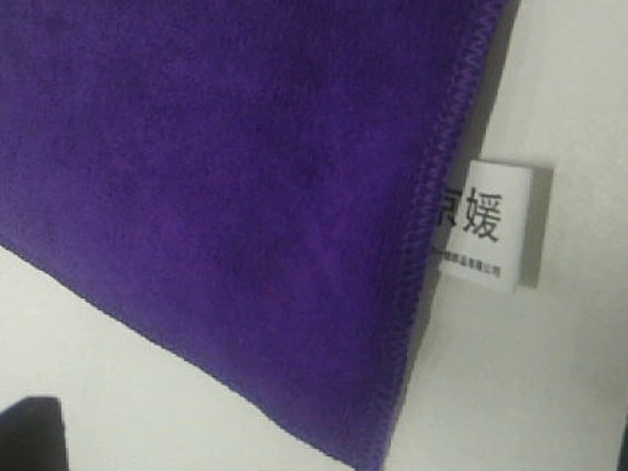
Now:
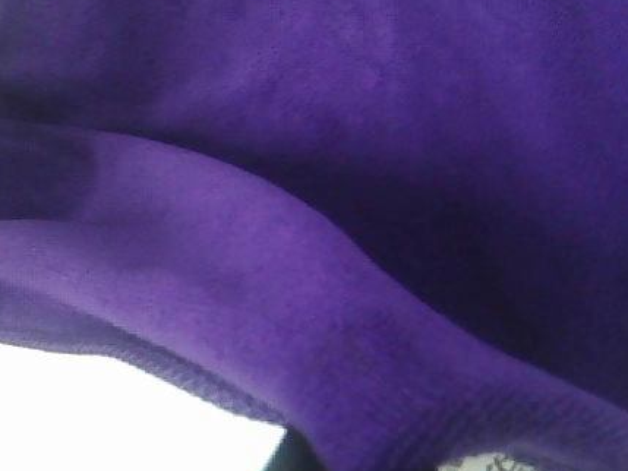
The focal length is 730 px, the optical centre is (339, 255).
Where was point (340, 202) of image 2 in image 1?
out of view
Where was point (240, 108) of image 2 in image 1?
out of view
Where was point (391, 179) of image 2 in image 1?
out of view
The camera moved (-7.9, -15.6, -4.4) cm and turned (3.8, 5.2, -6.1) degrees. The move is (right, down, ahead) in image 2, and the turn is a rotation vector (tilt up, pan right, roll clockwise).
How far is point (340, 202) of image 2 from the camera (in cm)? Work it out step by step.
Same point in image 1: out of view, so can't triangulate
Depth by eye ≈ 19.5 cm
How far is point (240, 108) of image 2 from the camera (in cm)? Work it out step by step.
Same point in image 1: out of view, so can't triangulate
Depth by eye ≈ 20.7 cm
